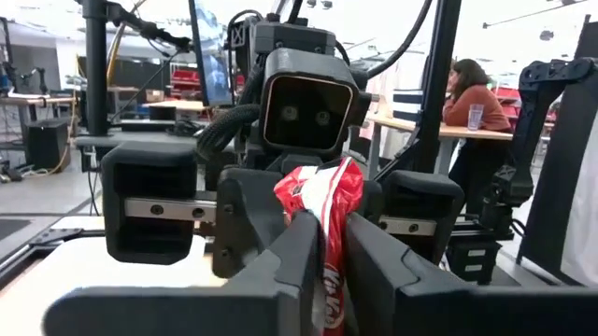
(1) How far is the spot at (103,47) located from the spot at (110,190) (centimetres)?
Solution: My estimate is 91.0 centimetres.
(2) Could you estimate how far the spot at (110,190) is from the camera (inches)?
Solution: Looks like 5.5 inches.
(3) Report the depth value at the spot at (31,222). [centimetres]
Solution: 240.6 centimetres.
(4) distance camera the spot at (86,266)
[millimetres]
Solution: Looks like 436 millimetres.
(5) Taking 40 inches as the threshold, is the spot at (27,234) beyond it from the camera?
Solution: Yes
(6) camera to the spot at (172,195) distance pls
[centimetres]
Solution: Depth: 15.7 centimetres.
